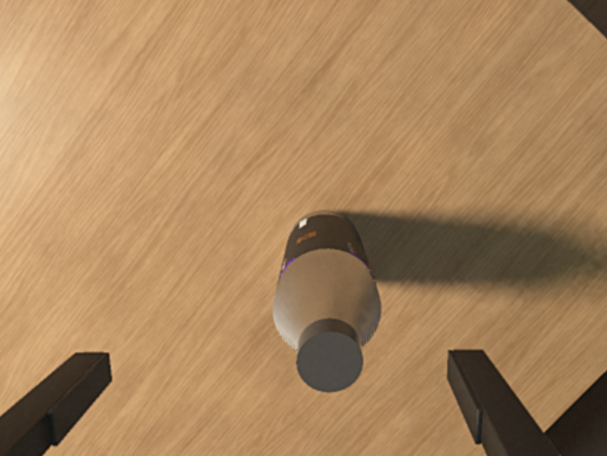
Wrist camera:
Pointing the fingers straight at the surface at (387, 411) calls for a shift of 2.6 inches right and 7.5 inches down.
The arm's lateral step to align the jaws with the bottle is 0.5 inches right.
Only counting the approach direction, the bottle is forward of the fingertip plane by 3.6 inches.
